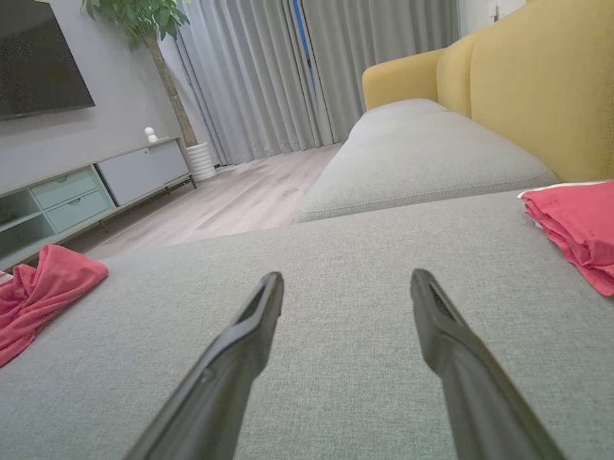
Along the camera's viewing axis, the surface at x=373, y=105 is 2.8 m out.
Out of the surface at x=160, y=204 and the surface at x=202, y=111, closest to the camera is the surface at x=160, y=204.
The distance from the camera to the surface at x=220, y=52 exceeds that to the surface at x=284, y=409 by 3.6 m.
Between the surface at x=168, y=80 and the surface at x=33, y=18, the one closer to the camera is the surface at x=33, y=18.
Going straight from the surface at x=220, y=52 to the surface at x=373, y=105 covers 2.0 m.
